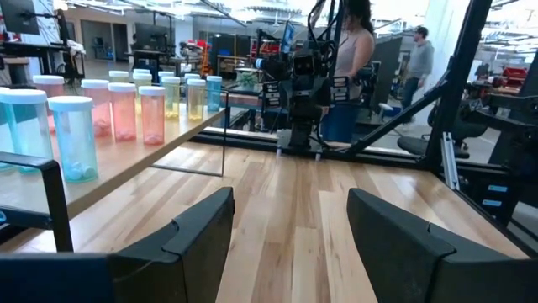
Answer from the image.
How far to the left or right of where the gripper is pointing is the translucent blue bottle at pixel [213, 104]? Left 4.6in
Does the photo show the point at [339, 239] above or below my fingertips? Below
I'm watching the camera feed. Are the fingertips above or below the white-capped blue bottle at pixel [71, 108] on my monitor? Below
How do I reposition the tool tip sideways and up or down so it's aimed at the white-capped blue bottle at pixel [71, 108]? Left 5.8in and up 0.8in
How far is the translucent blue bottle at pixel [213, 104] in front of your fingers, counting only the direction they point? About 15.8in
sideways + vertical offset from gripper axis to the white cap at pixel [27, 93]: Left 7.6in and up 1.1in
